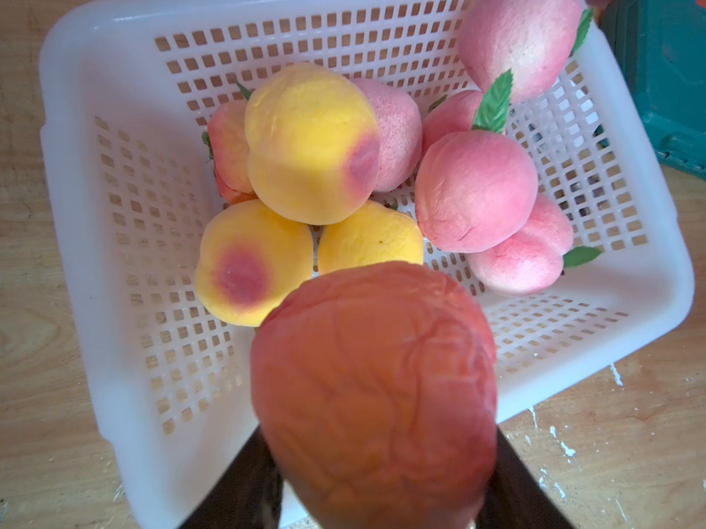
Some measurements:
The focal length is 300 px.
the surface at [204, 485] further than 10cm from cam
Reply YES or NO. YES.
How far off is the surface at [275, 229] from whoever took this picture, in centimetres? 18.5cm or so.
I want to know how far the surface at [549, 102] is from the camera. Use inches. Close to 9.6in.
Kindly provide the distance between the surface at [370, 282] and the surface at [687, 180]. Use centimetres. I'd say 48.5cm.
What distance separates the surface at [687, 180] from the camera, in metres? I'd say 0.335m.
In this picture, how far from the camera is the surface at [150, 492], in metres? 0.137m.
